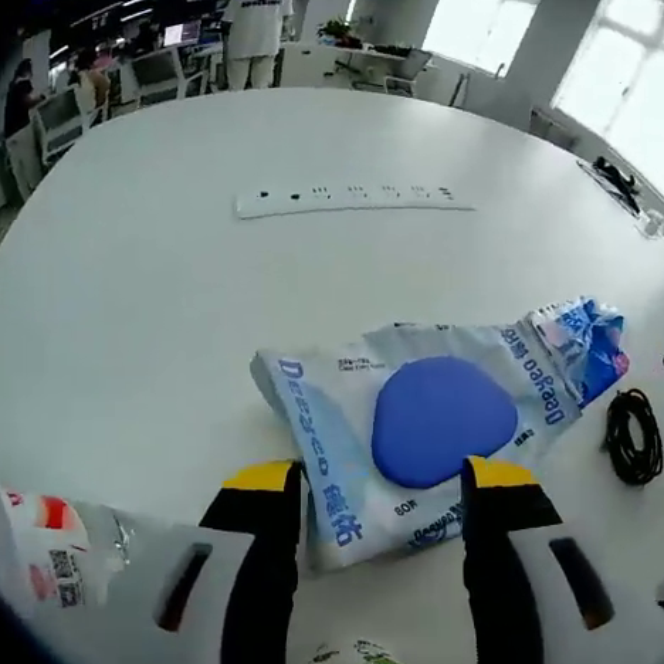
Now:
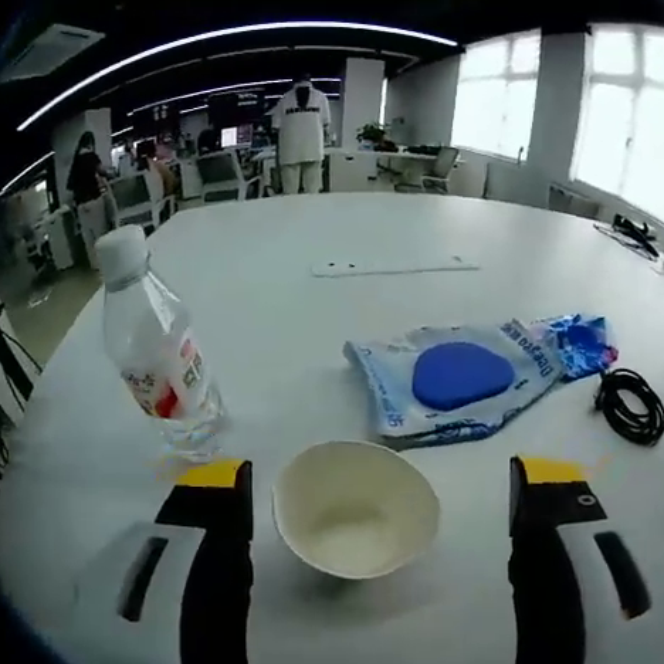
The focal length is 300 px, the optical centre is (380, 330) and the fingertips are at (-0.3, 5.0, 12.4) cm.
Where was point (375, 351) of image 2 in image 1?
[312, 369]
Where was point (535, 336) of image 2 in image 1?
[546, 350]
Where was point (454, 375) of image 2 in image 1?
[438, 422]
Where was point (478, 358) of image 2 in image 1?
[471, 387]
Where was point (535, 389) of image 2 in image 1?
[541, 444]
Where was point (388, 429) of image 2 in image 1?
[335, 552]
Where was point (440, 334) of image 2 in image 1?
[421, 338]
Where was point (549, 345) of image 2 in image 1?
[562, 370]
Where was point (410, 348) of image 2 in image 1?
[373, 361]
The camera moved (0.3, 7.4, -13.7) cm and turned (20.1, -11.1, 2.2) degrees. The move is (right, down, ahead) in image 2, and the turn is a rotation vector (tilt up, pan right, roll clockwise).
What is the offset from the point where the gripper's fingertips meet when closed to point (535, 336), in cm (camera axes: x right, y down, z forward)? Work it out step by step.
In image 1: (546, 350)
Lens distortion: significant, but it mostly cancels in the depth
Without the rotation = (546, 350) rotated by (-20.1, 11.1, -2.2) degrees = (658, 466)
Disparity in y = 466 - 336 = 130 px
Pixels from centre = 466 - 330 = 136 px
Depth = (focal length · move down - pixels from centre · move ahead) / disparity = (300 · 7.4 - 136 · (-13.7)) / 130 = (2220 - (-1863.2)) / 130 = 4083.2 / 130 = 31.4 cm
Right of the camera ≈ 17.9 cm
Down from the camera ≈ 0.8 cm
From the fingertips = (right, down, depth) - fingertips = (17.9, 0.8, 31.4) - (-0.3, 5.0, 12.4) = (18.2, -4.2, 19.0) cm
Between the fingers? no
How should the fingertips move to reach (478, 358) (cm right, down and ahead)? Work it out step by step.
In image 1: (471, 387)
Lens distortion: small
Without the rotation = (471, 387) rotated by (-20.1, 11.1, -2.2) degrees = (565, 515)
Disparity in y = 515 - 358 = 157 px
Pixels from centre = 515 - 330 = 185 px
Depth = (focal length · move down - pixels from centre · move ahead) / disparity = (300 · 7.4 - 185 · (-13.7)) / 157 = (2220 - (-2534.5)) / 157 = 4754.5 / 157 = 30.3 cm
Right of the camera ≈ 10.3 cm
Down from the camera ≈ 2.9 cm
From the fingertips = (right, down, depth) - fingertips = (10.3, 2.9, 30.3) - (-0.3, 5.0, 12.4) = (10.6, -2.1, 17.9) cm
Between the fingers? no
